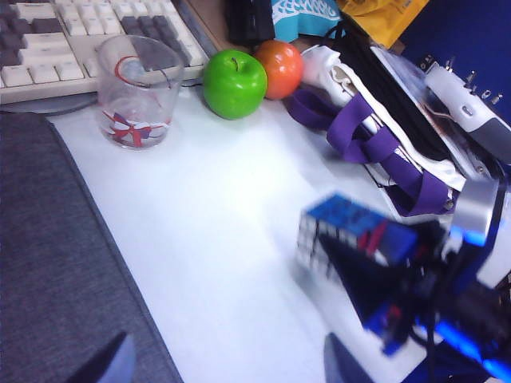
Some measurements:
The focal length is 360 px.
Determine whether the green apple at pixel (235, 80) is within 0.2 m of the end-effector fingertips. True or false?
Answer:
false
